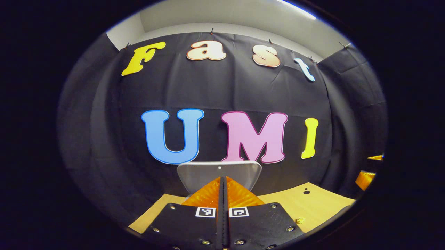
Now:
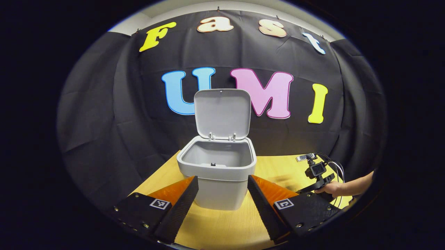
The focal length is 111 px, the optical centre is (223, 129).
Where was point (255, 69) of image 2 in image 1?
[248, 111]
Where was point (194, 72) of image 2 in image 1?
[179, 114]
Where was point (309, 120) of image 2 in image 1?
[302, 156]
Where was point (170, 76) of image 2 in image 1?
[151, 116]
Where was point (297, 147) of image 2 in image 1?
[291, 181]
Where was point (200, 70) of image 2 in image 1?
[186, 112]
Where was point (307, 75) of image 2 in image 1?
[299, 110]
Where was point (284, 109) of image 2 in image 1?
[278, 152]
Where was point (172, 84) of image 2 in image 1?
[153, 127]
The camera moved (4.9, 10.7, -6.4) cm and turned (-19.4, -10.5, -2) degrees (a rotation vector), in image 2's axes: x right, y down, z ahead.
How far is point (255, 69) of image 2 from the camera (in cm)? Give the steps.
In image 1: (248, 111)
Lens distortion: too large to triangulate
Depth by eye ≈ 51.0 cm
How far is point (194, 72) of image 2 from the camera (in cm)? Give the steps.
In image 1: (179, 114)
Lens distortion: too large to triangulate
Depth by eye ≈ 54.0 cm
